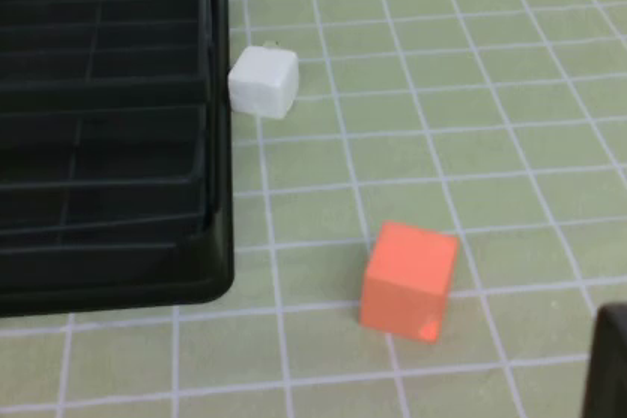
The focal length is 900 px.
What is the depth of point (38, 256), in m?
0.424
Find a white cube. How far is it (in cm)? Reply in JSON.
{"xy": [263, 82], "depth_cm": 54.5}
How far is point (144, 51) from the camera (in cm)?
58.3
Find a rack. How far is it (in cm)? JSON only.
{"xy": [44, 179], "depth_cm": 48.8}
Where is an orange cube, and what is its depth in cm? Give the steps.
Pixel: (409, 278)
Opposite edges: (394, 335), (420, 228)
Size in the image = sqrt((420 - 394)^2 + (335 - 228)^2) = 110 px
True size ≈ 5.2 cm
Distance from the camera = focal length * true size / size in the image = 900 * 5.2 / 110 = 42.5 cm
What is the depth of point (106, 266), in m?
0.428
